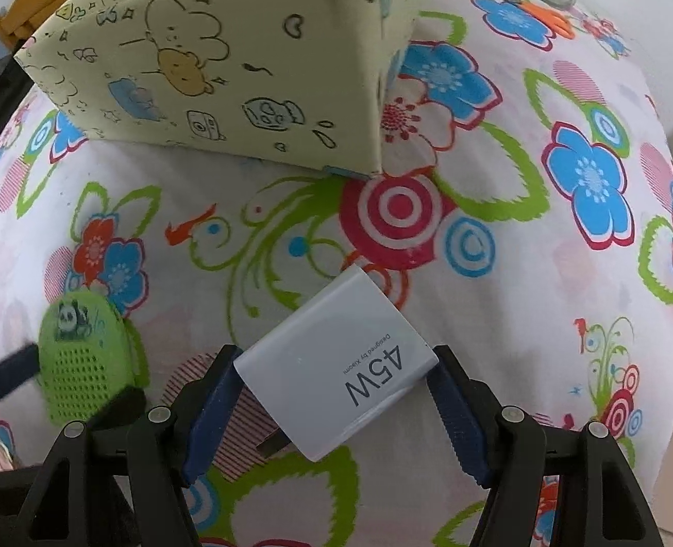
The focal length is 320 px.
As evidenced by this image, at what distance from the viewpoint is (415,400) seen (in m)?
0.12

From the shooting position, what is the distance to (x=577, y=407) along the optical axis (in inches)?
4.41

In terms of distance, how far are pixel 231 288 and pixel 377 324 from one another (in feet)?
0.23

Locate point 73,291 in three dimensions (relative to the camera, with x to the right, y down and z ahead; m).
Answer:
(-0.145, 0.011, 0.131)

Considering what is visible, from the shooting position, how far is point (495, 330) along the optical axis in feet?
0.41

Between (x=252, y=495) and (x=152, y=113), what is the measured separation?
177 mm

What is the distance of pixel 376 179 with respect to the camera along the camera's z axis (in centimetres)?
14.3

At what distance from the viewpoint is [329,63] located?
0.07 m

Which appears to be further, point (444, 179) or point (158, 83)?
point (444, 179)

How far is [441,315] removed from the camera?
0.13m

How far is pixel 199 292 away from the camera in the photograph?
13.4 centimetres

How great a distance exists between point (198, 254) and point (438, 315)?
111 millimetres

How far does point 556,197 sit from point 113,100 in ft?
0.75

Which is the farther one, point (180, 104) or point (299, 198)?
point (299, 198)

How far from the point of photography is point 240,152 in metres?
0.14

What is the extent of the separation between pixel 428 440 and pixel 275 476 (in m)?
0.07

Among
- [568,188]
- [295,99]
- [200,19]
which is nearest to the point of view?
[200,19]

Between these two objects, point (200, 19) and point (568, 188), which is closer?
point (200, 19)

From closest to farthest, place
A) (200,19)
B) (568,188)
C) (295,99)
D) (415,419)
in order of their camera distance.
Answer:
(200,19), (295,99), (415,419), (568,188)

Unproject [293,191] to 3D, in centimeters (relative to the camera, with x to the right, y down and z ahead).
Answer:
(-2.0, -3.8, 14.3)

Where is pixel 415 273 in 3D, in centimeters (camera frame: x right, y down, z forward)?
(3.3, 0.0, 13.2)

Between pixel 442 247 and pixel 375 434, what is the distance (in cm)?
8.5

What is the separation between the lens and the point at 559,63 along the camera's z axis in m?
0.16
